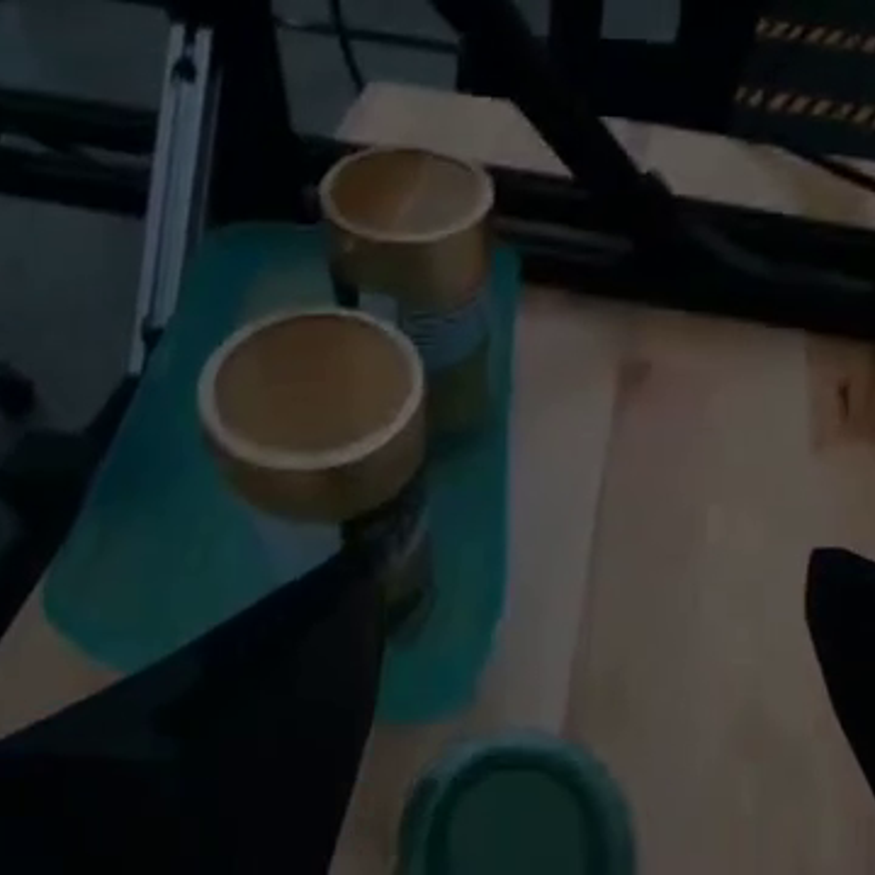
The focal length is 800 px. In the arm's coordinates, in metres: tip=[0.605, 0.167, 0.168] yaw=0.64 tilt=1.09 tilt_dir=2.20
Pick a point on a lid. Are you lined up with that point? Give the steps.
Lid: pixel (516, 810)
Where the gripper would land if it went straight down: (576, 751)
Gap right in the picture: about -0.011 m
Gap up in the picture: about -0.012 m
Picture right, in the arm's axes = (cos(yaw), sin(yaw)) = (cos(0.64), sin(0.64)) = (0.802, 0.597)
Picture up, in the arm's axes = (-sin(yaw), cos(yaw)) = (-0.597, 0.802)
Move = gap right * picture right + gap up * picture up = -0.011 * (0.802, 0.597) + (-0.012) * (-0.597, 0.802) = (-0.002, -0.016) m
New position = tip + move = (0.605, 0.167) + (-0.002, -0.016) = (0.603, 0.151) m
Length of the move = sqrt((-0.002)^2 + (-0.016)^2) = 0.016 m
Lined up (within 0.02 m)? 0.016 < 0.02, so yes
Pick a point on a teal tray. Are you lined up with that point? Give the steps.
Teal tray: pixel (171, 560)
Where the gripper would land if it went straight down: (576, 751)
Gap right in the picture: about -0.116 m
Gap up in the picture: about 0.072 m
Picture right, in the arm's axes = (cos(yaw), sin(yaw)) = (cos(0.64), sin(0.64)) = (0.802, 0.597)
Picture up, in the arm's axes = (-sin(yaw), cos(yaw)) = (-0.597, 0.802)
Move = gap right * picture right + gap up * picture up = -0.116 * (0.802, 0.597) + 0.072 * (-0.597, 0.802) = (-0.136, -0.012) m
New position = tip + move = (0.605, 0.167) + (-0.136, -0.012) = (0.469, 0.155) m
Length of the move = sqrt((-0.136)^2 + (-0.012)^2) = 0.137 m
Lined up (within 0.02 m)? 0.137 >= 0.02, so no
